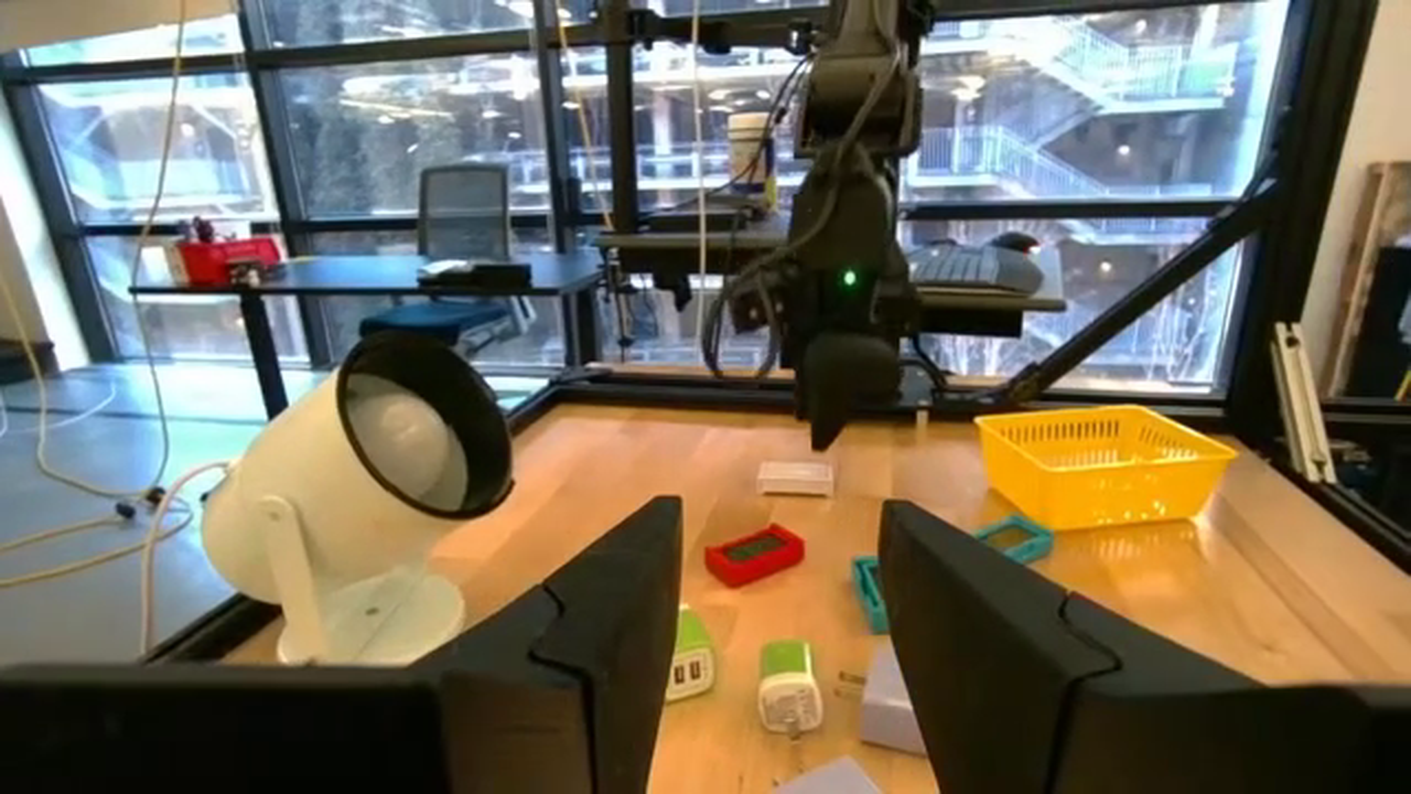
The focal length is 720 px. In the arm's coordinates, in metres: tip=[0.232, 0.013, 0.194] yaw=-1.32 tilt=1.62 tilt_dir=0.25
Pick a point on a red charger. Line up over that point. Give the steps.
Red charger: at (741, 561)
Where the gripper would land: below the picture
Gap right in the picture ≈ 0.007 m
Gap up in the picture ≈ 0.327 m
Picture right, in the arm's axes = (cos(yaw), sin(yaw)) = (cos(-1.32), sin(-1.32)) = (0.248, -0.969)
Picture up, in the arm's axes = (-sin(yaw), cos(yaw)) = (0.969, 0.248)
Move = gap right × picture right + gap up × picture up = 0.007 × (0.248, -0.969) + 0.327 × (0.969, 0.248) = (0.319, 0.074) m
New position = tip + move = (0.232, 0.013) + (0.319, 0.074) = (0.551, 0.087) m
Length of the move = √(0.319² + 0.074²) = 0.327 m
Lined up before moving (within 0.02 m)? 0.327 ≥ 0.02, so no
